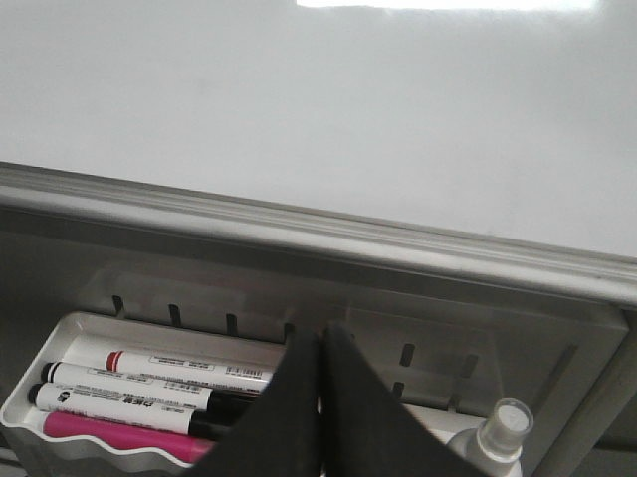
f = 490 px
Seen from the wrist camera, the red-capped marker at (189, 366) sits off the gripper axis vertically, at one hundred thirty-four millimetres down.
For the fingers to line up with the small spray bottle at (503, 432), the hand should shift ninety-five millimetres right.
For the fingers to point right at the small spray bottle at (503, 432), the wrist-cam view says move down.
To aim directly at the white tray at (40, 397), the end effector must shift, in its own camera frame, down.
Measured along the approach axis, the fingertips are short of the small spray bottle at (503, 432) by one hundred three millimetres.
Projected onto the approach axis, the distance from the fingertips to the red-capped marker at (189, 366) comes to one hundred eighty-one millimetres.
Measured left/right from the fingertips, the white tray at (40, 397) sits one hundred seventy-three millimetres left.
